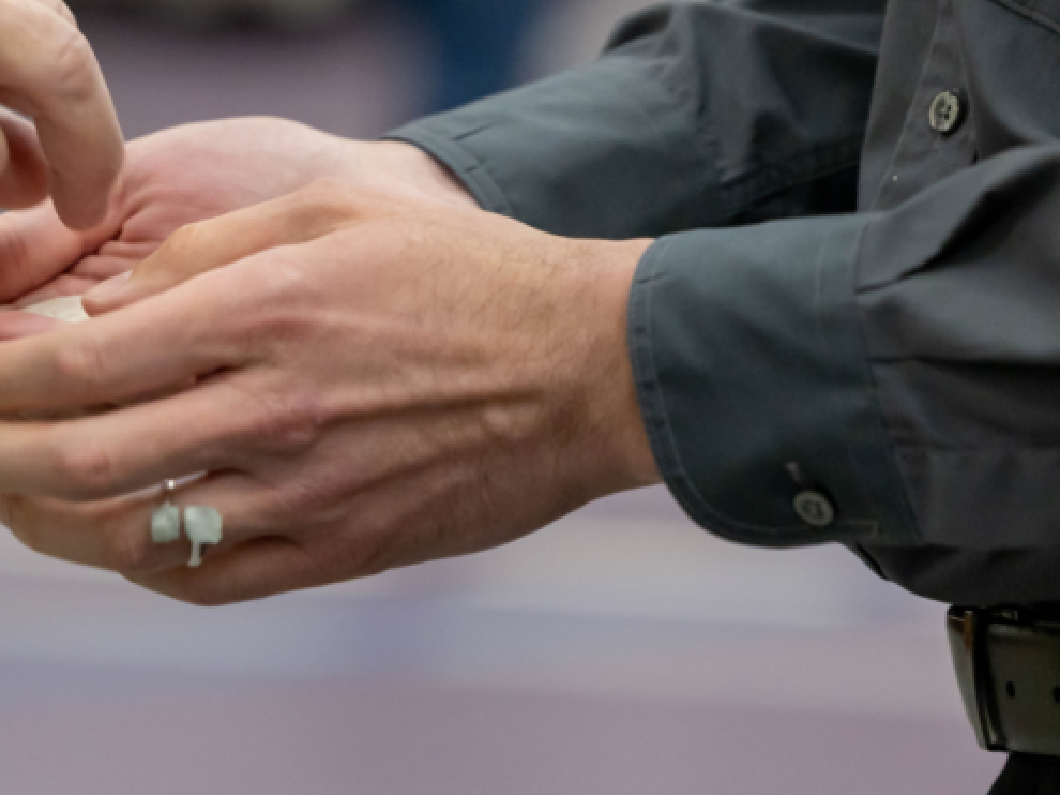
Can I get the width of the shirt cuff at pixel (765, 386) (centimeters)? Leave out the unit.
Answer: 5.7
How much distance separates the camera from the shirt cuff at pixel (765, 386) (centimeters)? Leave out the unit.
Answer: 76.1
